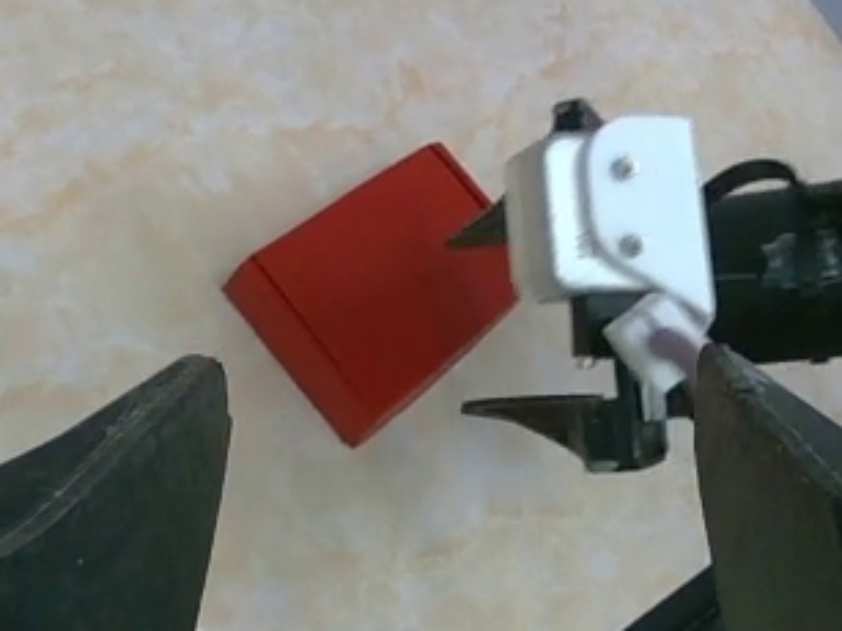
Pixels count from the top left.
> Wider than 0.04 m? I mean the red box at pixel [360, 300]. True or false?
true
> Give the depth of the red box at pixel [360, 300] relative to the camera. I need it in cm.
approx. 43 cm
